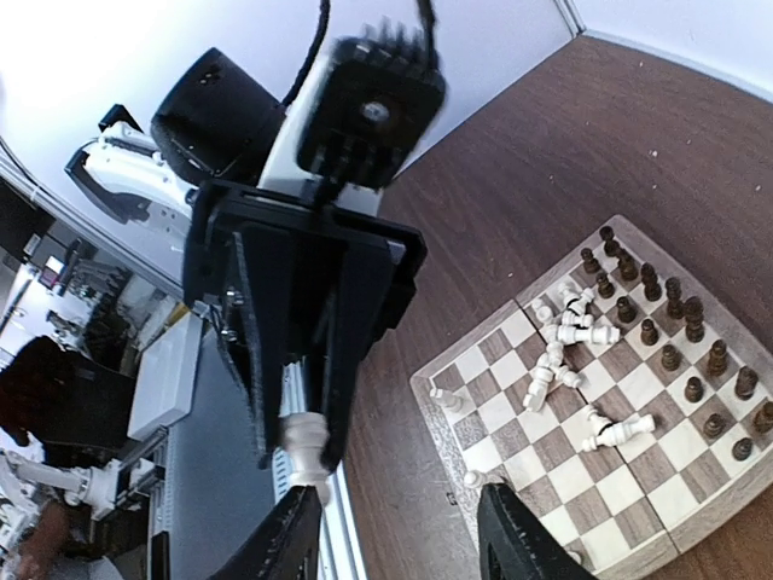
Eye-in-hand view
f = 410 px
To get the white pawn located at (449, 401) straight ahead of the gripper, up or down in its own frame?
Down.

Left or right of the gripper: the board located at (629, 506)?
Right.

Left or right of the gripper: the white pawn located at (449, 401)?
Right.

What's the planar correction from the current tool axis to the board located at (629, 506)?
Right: 17.2 centimeters, down: 15.6 centimeters.

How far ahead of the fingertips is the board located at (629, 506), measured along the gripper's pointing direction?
9.0 centimeters.

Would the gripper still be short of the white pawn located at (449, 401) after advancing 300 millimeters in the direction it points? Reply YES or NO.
NO.

